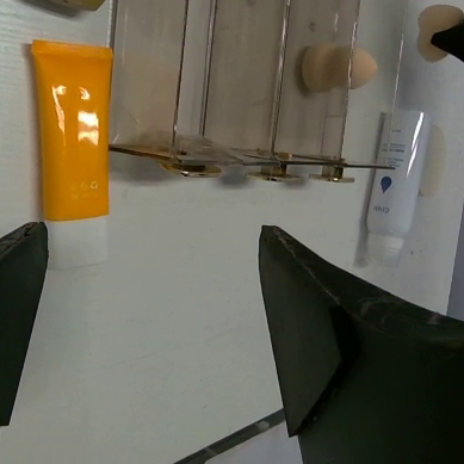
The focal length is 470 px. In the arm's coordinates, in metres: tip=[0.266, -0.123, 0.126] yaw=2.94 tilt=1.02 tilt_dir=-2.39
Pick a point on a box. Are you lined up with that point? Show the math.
Box: pixel (236, 35)
Going straight down, the gripper lands at: (1, 196)
Gap right in the image ≈ 0.170 m
Gap up in the image ≈ 0.098 m
Image right, in the arm's axes = (cos(yaw), sin(yaw)) = (cos(2.94), sin(2.94)) = (-0.980, 0.200)
Image up, in the arm's axes = (-sin(yaw), cos(yaw)) = (-0.200, -0.980)
Move = gap right · image right + gap up · image up = 0.170 · (-0.980, 0.200) + 0.098 · (-0.200, -0.980) = (-0.186, -0.062) m
Goal = tip + move = (0.266, -0.123) + (-0.186, -0.062) = (0.080, -0.185) m
Distance to move = √((-0.186)² + (-0.062)²) = 0.196 m
Lined up (within 0.02 m)? 0.196 ≥ 0.02, so no
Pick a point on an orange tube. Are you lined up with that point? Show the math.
Orange tube: pixel (72, 142)
Going straight down, the gripper lands at: (1, 196)
Gap right in the image ≈ 0.030 m
Gap up in the image ≈ 0.026 m
Image right, in the arm's axes = (cos(yaw), sin(yaw)) = (cos(2.94), sin(2.94)) = (-0.980, 0.200)
Image up, in the arm's axes = (-sin(yaw), cos(yaw)) = (-0.200, -0.980)
Move = gap right · image right + gap up · image up = 0.030 · (-0.980, 0.200) + 0.026 · (-0.200, -0.980) = (-0.035, -0.019) m
Goal = tip + move = (0.266, -0.123) + (-0.035, -0.019) = (0.231, -0.142) m
Distance to move = √((-0.035)² + (-0.019)²) = 0.040 m
Lined up (within 0.02 m)? 0.040 ≥ 0.02, so no
